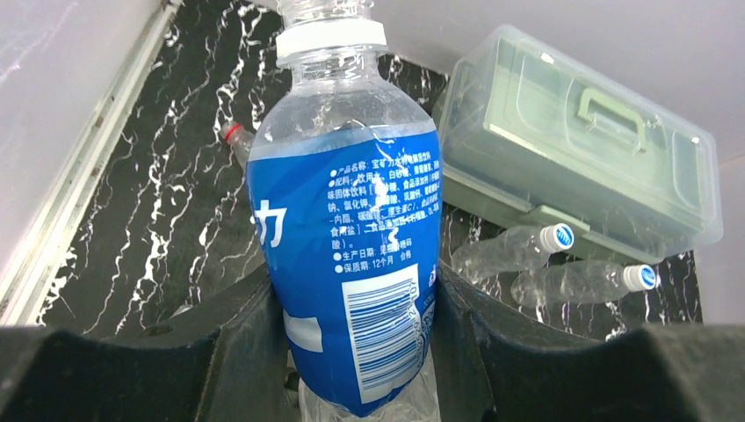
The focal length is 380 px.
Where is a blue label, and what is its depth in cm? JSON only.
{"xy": [348, 201], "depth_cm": 9.0}
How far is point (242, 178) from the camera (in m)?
0.562
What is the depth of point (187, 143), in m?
0.552
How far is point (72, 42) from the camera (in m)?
0.466
